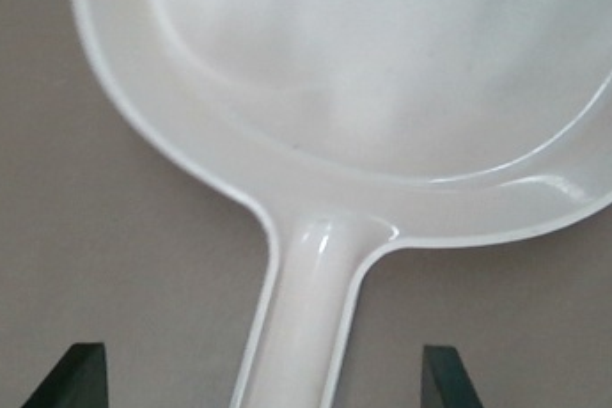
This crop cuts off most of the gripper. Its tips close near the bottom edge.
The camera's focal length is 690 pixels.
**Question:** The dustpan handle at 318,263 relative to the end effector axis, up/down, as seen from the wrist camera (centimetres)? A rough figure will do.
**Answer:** up: 1 centimetre

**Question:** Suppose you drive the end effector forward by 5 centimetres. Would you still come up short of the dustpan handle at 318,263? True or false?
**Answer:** true

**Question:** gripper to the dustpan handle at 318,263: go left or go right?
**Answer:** right

